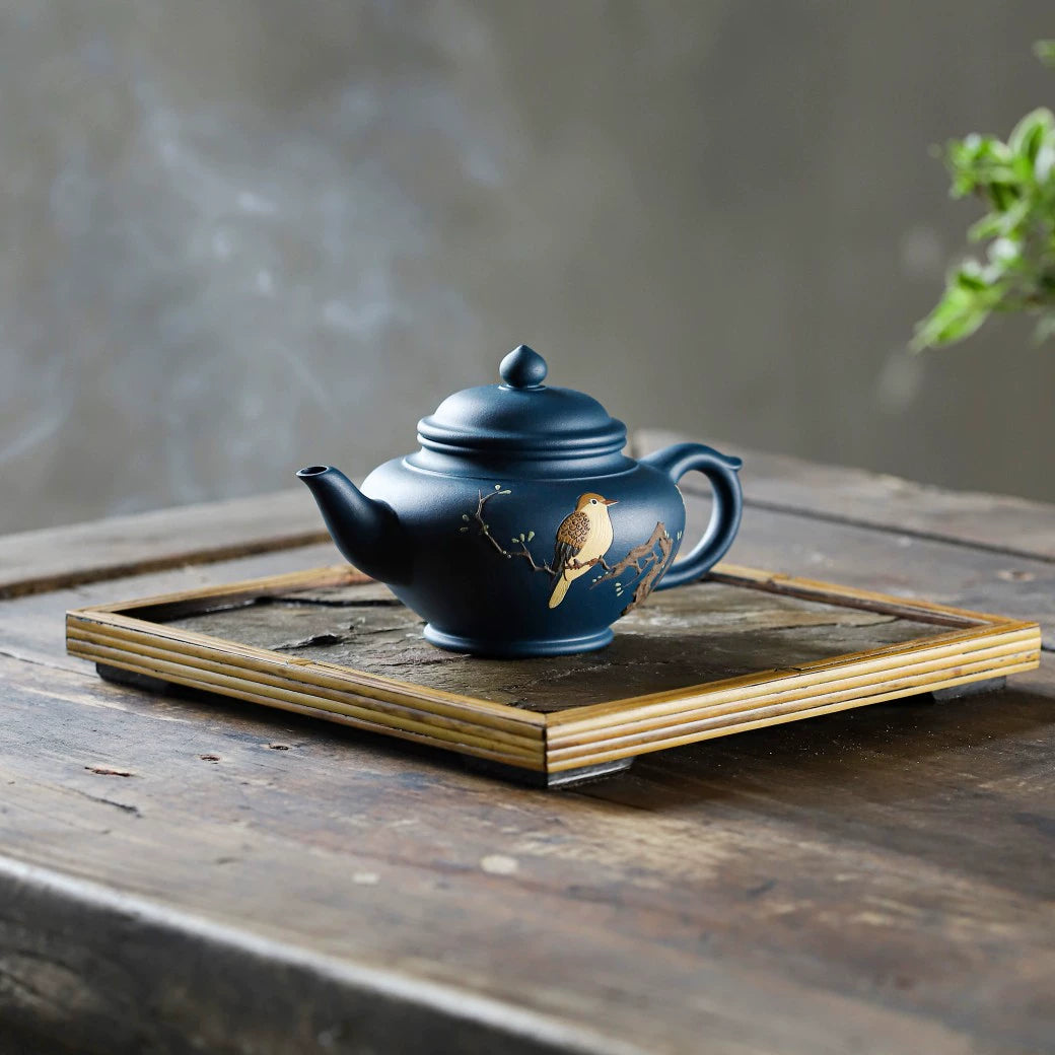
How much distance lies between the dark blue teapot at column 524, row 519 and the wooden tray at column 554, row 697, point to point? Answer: Roughly 0.063 metres.
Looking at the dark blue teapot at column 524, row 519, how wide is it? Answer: It's about 0.138 metres across.
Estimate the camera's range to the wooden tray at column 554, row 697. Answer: Its depth is about 0.762 metres.
